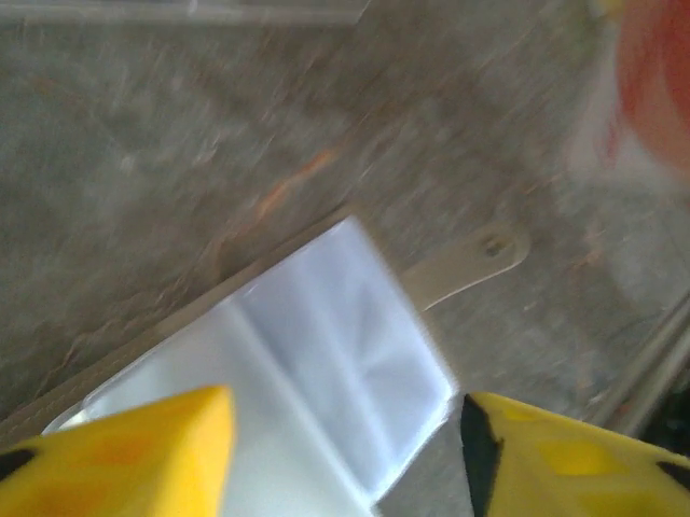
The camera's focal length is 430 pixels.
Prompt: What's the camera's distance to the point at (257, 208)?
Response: 6.7 in.

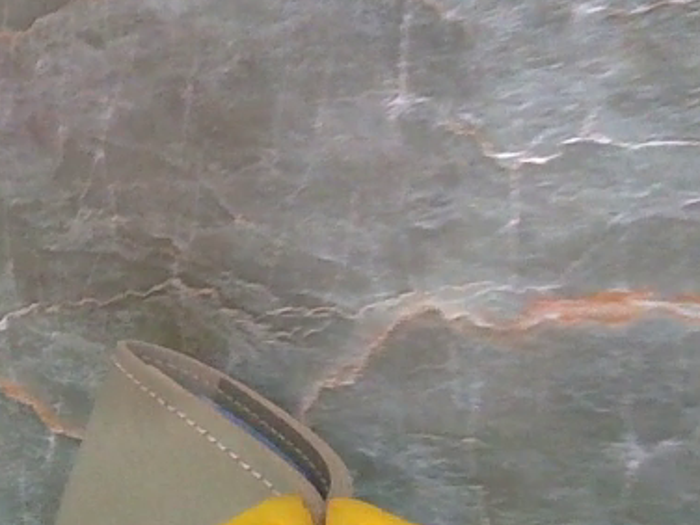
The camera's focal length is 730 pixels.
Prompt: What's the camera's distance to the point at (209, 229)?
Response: 6.2 in.

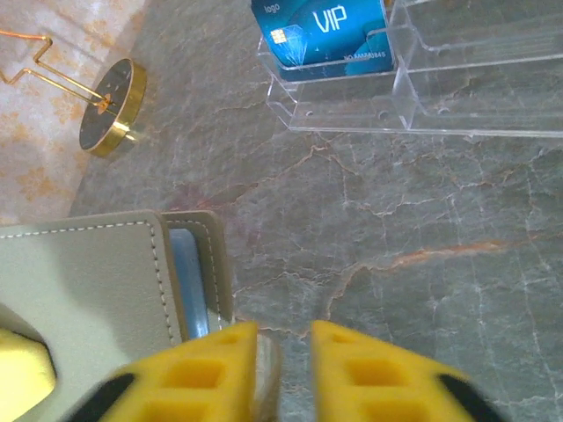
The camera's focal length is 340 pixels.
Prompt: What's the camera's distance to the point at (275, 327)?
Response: 8.8 in.

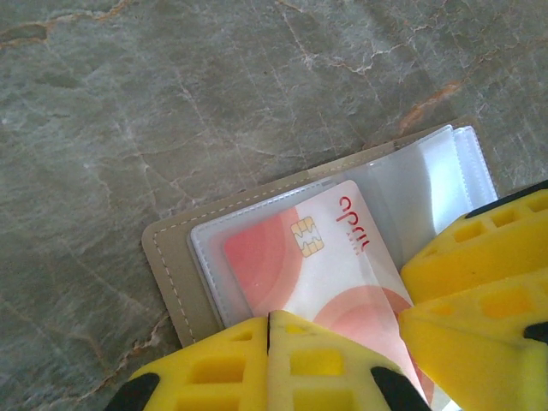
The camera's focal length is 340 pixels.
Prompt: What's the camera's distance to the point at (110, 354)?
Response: 3.4 in.

